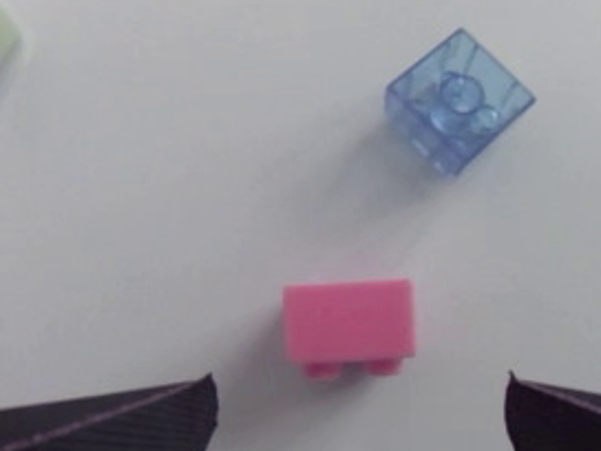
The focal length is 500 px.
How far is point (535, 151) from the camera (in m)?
0.155
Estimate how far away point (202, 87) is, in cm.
15.7
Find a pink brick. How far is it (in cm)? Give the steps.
Pixel: (350, 321)
Edges: (284, 330), (414, 325)
Size in the image = sqrt((414 - 284)^2 + (330 - 325)^2) = 130 px
Actual size: about 3.1 cm
Distance = focal length * actual size / size in the image = 500 * 3.1 / 130 = 11.9 cm
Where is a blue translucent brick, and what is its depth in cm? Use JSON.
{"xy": [458, 100], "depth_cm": 13.5}
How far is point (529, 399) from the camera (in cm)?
10.1
